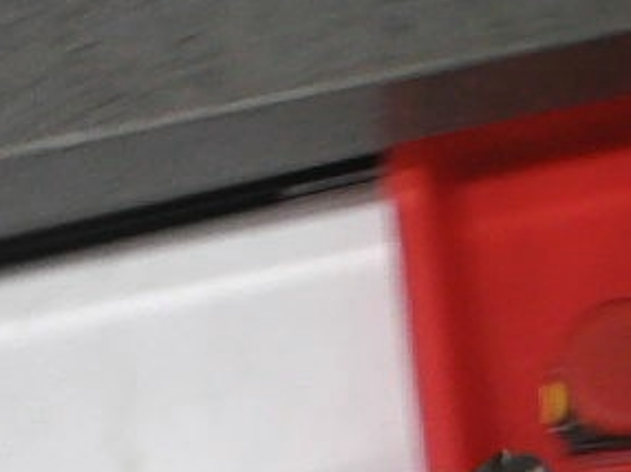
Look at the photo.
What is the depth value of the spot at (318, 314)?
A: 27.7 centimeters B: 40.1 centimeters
B
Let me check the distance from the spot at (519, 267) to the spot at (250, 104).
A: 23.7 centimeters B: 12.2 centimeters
B
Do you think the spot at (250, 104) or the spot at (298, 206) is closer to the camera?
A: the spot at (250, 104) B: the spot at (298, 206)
A
